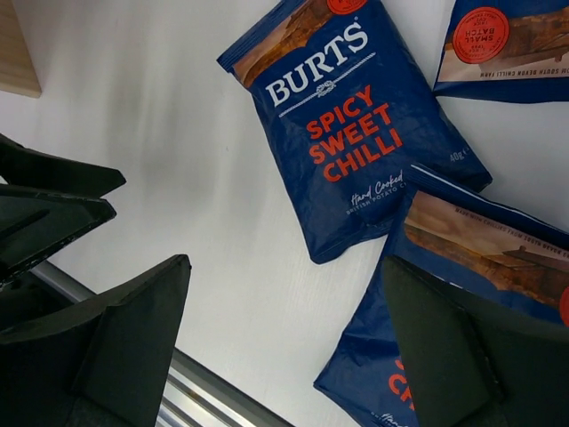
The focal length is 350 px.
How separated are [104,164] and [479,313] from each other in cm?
43.0

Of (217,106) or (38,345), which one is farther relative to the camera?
(217,106)

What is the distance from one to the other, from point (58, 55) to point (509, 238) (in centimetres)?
54.4

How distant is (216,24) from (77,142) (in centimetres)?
24.6

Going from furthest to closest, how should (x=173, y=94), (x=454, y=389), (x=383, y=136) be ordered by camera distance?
(x=173, y=94) → (x=383, y=136) → (x=454, y=389)

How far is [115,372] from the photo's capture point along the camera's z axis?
0.086 meters

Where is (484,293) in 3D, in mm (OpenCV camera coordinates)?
(113, 44, 200)

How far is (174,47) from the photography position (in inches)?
13.69

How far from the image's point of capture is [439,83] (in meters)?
0.221

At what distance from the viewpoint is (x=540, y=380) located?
57 mm

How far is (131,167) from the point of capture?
1.271 ft

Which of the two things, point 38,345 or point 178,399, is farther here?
point 178,399

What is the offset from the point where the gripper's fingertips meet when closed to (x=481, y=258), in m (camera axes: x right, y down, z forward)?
(0.113, 0.004, 0.049)

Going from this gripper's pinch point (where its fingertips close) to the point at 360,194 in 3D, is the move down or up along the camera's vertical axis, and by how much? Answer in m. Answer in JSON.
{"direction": "up", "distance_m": 0.035}

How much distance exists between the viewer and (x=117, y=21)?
1.276 ft

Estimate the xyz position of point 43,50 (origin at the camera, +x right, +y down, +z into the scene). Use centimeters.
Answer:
(-33.2, -22.6, 46.7)

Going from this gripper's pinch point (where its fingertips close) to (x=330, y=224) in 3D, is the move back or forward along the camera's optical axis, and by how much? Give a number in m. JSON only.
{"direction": "forward", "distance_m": 0.106}

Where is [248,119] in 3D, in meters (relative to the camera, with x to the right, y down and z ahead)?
(-0.035, -0.086, 0.308)

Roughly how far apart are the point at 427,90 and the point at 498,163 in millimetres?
64

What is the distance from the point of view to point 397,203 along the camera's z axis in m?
0.233

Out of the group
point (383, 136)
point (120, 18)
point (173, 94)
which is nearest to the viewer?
point (383, 136)

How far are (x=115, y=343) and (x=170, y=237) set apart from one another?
0.287m

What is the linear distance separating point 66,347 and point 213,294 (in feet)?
0.900

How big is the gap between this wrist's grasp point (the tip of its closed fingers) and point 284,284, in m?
0.152

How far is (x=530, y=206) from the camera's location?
0.210 meters

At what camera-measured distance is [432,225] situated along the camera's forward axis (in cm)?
21.1

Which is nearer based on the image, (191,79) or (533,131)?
(533,131)
